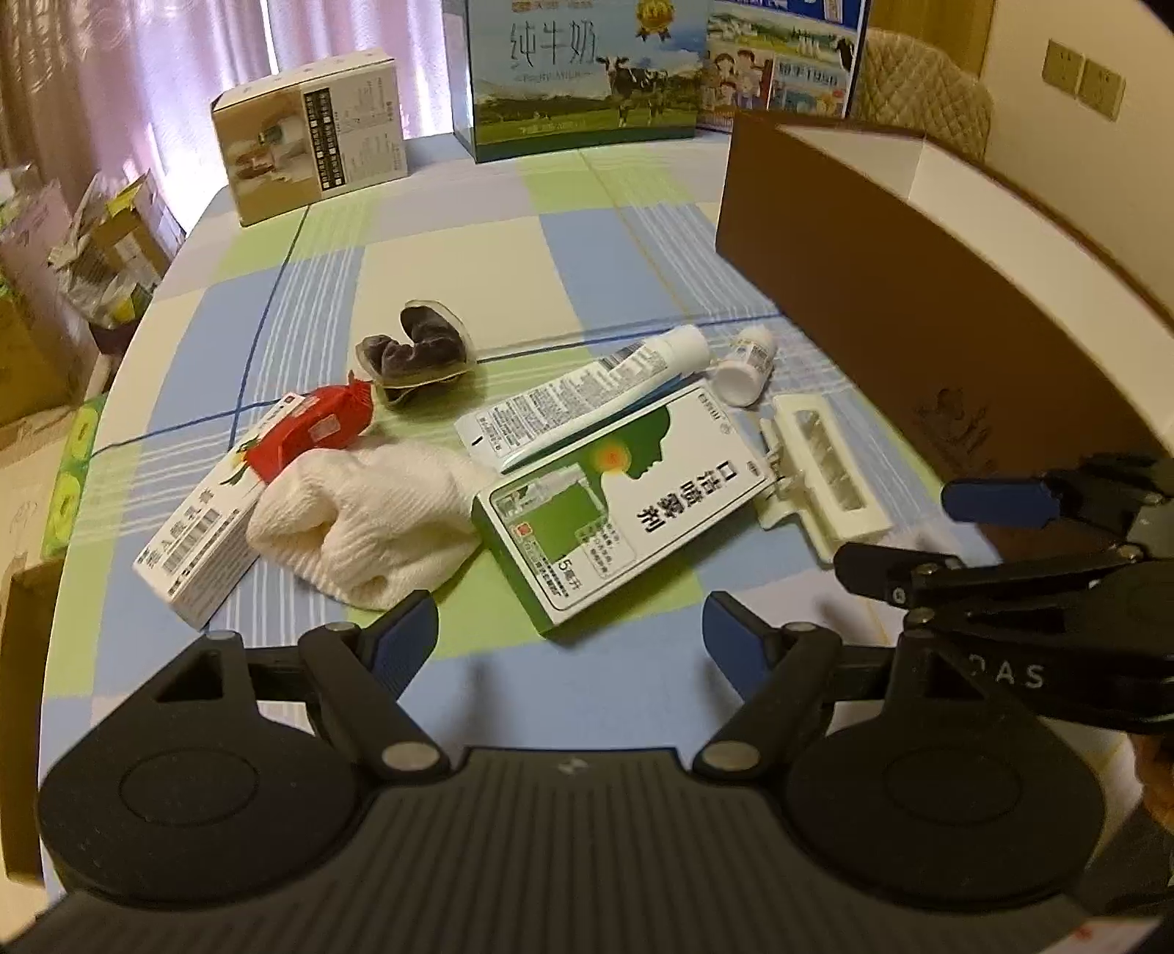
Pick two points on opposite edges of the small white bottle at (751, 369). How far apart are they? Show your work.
Physical size ≈ 2.7 cm
Endpoints: (729, 351), (768, 384)
Apparent size = √((768 − 729)² + (384 − 351)²) = 51 px
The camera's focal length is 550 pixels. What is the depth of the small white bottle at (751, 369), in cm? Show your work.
Depth = focal length × physical size ÷ apparent size = 550 × 2.7 ÷ 51 = 29.1 cm
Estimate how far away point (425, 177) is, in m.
0.481
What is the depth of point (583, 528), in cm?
19.4
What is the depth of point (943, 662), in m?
0.075
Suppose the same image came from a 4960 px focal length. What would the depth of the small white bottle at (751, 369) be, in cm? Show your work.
Depth = focal length × physical size ÷ apparent size = 4960 × 2.7 ÷ 51 = 262.6 cm
